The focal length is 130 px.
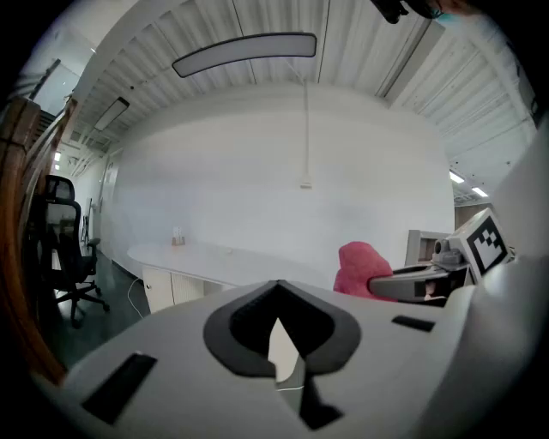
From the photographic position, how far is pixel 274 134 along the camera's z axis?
1.010 meters

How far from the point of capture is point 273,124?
101.7cm

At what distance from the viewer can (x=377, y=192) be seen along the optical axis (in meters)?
0.890

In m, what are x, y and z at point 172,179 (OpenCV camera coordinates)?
(-1.075, -0.419, 1.119)

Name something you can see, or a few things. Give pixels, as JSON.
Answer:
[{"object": "black office chair", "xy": [63, 245]}]

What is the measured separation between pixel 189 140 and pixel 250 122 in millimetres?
705

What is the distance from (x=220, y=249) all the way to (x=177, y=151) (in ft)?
3.976

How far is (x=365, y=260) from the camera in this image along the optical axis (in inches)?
6.41

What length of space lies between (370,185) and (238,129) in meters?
1.277

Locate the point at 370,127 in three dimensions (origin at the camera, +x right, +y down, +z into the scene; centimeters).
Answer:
(90.5, -88.1, 91.2)

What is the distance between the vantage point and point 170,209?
1.102 meters

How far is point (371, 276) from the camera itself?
0.146 m

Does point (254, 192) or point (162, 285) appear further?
point (254, 192)

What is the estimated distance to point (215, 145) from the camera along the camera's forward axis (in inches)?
42.27

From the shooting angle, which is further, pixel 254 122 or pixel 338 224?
pixel 254 122

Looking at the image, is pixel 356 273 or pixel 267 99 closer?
pixel 356 273

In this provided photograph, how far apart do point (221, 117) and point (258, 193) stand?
37.77 inches

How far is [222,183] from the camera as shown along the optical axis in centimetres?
104.2
